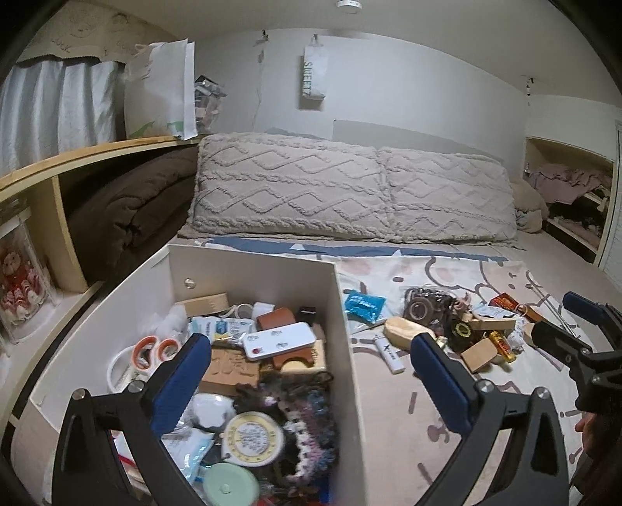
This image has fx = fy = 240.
For this image, determine the depth of the point at 140,311. (Unit: cm)
25.7
How far from the bedsheet seen at 408,389 is the white box seen at 342,323? (Unit: cm)
14.9
Find out if the white box seen at 342,323 is farther than 10 cm from the camera
(Y/N)
Y
If you measured straight from the point at 445,381 to the point at 250,351 with a ruler, what would you get? (Unit: cm)
21.9
